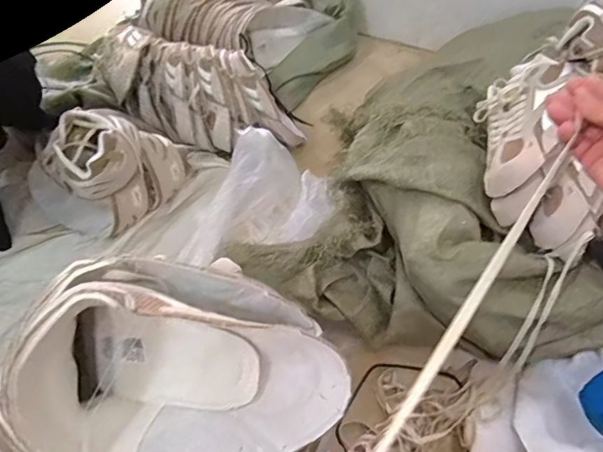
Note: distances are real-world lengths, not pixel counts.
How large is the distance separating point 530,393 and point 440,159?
394mm

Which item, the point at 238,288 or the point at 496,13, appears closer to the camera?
the point at 238,288

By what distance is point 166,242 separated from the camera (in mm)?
955

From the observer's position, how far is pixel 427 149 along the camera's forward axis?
75.8cm

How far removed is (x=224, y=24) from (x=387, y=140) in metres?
0.533

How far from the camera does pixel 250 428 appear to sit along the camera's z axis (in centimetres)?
36.5

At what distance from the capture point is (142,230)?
0.938m

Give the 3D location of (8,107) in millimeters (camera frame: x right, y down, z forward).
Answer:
(-657, -266, 1035)

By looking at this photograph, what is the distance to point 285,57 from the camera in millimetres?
1153

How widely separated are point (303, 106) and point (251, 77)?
204 millimetres

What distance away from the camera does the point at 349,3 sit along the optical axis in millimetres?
1213

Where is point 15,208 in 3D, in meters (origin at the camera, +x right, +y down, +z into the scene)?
(-0.605, -0.036, 0.976)

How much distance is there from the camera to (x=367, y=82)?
1.217 metres

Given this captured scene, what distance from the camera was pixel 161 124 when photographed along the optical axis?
102.0 centimetres

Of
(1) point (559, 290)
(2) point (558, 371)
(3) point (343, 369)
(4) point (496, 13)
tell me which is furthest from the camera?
(4) point (496, 13)

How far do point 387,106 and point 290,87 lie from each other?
29.8 centimetres

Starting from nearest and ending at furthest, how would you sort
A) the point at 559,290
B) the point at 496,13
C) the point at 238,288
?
the point at 238,288, the point at 559,290, the point at 496,13

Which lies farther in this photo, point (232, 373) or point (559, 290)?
point (559, 290)

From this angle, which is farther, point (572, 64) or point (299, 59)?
point (299, 59)

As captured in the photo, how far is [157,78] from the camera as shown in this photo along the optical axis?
40.89 inches

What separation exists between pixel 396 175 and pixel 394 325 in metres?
0.250

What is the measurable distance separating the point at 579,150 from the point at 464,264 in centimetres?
26.9

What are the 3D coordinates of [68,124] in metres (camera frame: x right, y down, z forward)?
(-0.415, -0.181, 0.826)
